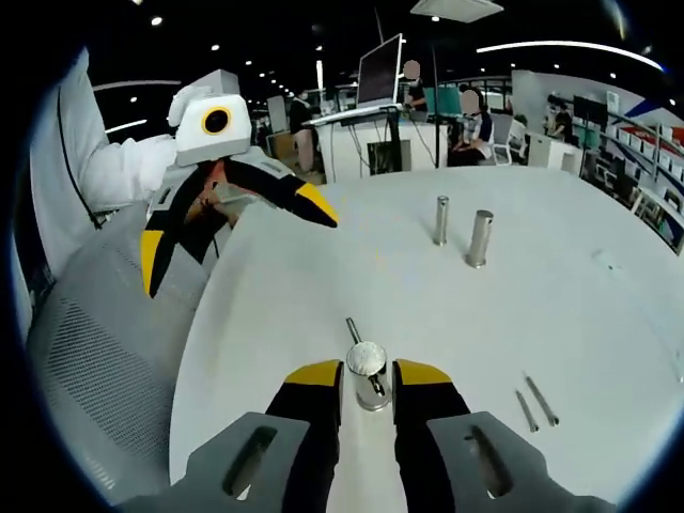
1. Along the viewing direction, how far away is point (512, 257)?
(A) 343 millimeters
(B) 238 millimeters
B
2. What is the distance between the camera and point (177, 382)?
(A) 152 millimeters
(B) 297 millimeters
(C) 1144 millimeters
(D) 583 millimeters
A
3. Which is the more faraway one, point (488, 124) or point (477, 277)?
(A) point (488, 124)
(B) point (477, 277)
A
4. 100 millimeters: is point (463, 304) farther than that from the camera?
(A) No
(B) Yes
B
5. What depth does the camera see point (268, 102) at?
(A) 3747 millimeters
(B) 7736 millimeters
A
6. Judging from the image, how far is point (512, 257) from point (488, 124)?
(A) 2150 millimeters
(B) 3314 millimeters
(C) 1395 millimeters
A
